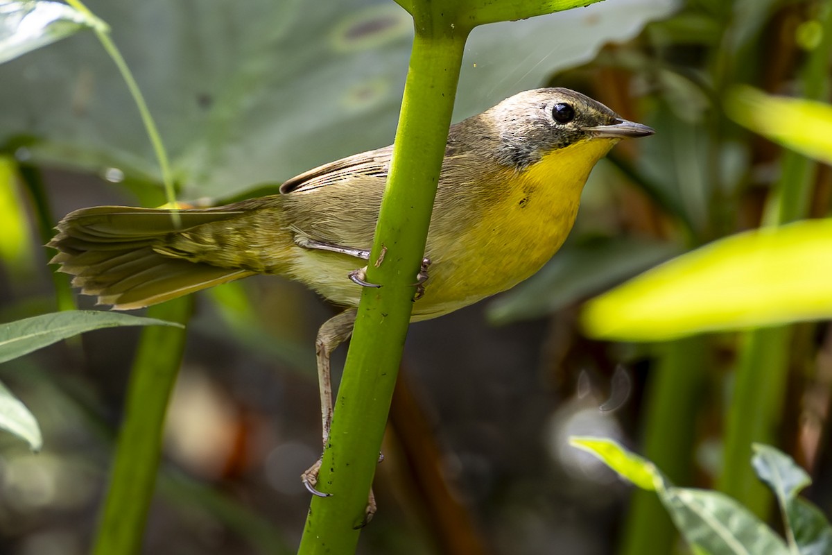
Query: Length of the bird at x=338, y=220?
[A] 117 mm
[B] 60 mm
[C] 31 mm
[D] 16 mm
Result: [A] 117 mm
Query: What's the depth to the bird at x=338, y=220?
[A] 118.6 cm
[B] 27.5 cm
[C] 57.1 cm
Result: [B] 27.5 cm
